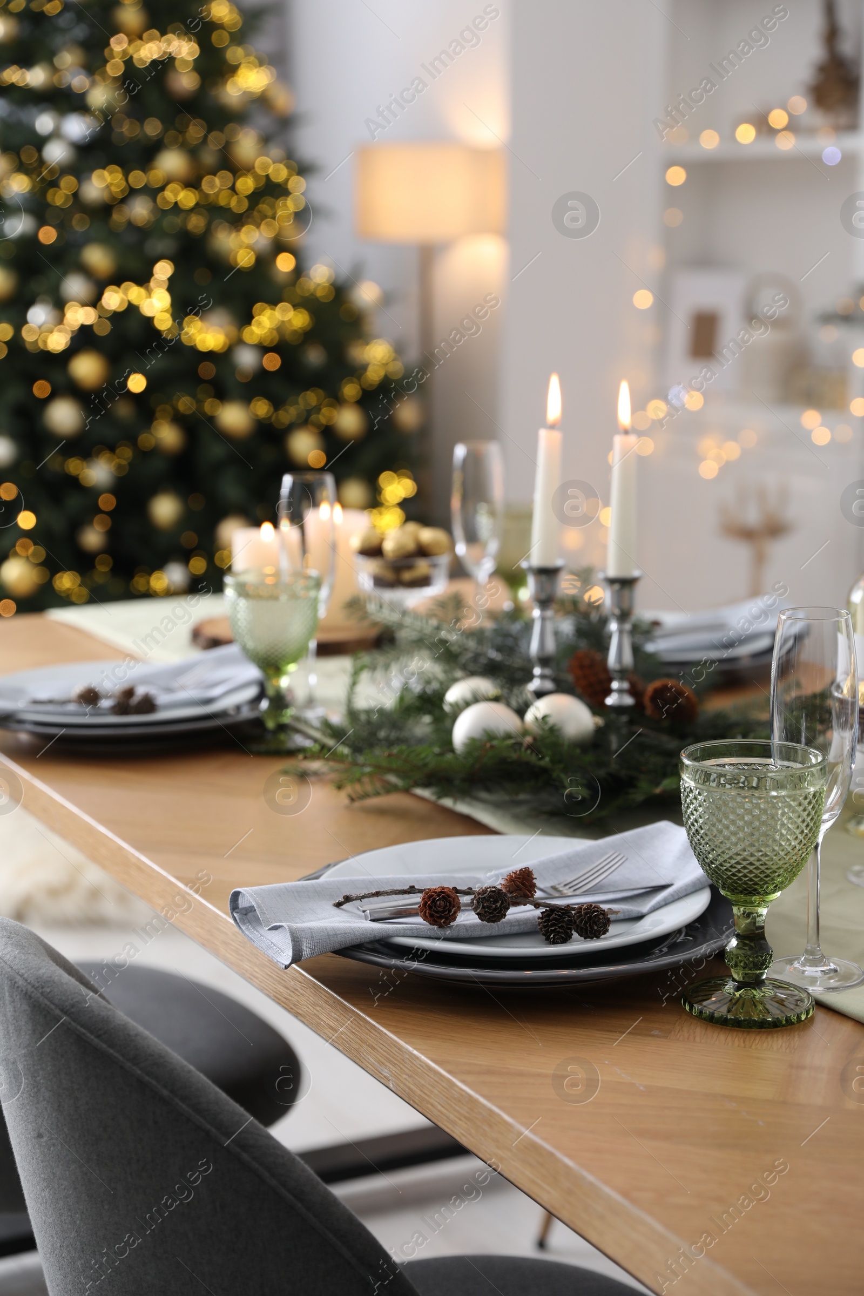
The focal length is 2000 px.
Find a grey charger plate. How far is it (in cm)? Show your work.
Position in the image: (564, 967)
Opposite edges: (342, 956), (727, 940)
Span in pixels = sqrt((727 - 342)**2 + (956 - 940)**2) = 385 px
Actual span ~ 24.2 cm
Depth = focal length * actual span / span in pixels = 2000 * 24.2 / 385 = 125.7 cm
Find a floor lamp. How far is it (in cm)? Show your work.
Position in the image: (427, 208)
Opposite edges: (425, 493), (430, 143)
Span in pixels = sqrt((430 - 425)**2 + (493 - 143)**2) = 350 px
Actual span ~ 77.9 cm
Depth = focal length * actual span / span in pixels = 2000 * 77.9 / 350 = 445.1 cm
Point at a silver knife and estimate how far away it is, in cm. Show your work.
Position in the image: (412, 909)
Opposite edges: (360, 911), (668, 885)
Span in pixels = sqrt((668 - 360)**2 + (911 - 885)**2) = 309 px
Actual span ~ 20.1 cm
Depth = focal length * actual span / span in pixels = 2000 * 20.1 / 309 = 130.1 cm
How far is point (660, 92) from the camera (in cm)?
427.2
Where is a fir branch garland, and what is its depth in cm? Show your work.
Position in the image: (500, 762)
Opposite edges: (306, 727), (764, 735)
Span in pixels = sqrt((764 - 306)**2 + (735 - 727)**2) = 458 px
Actual span ~ 37.3 cm
Depth = focal length * actual span / span in pixels = 2000 * 37.3 / 458 = 162.9 cm
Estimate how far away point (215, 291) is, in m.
4.20
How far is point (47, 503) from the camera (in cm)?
414.1
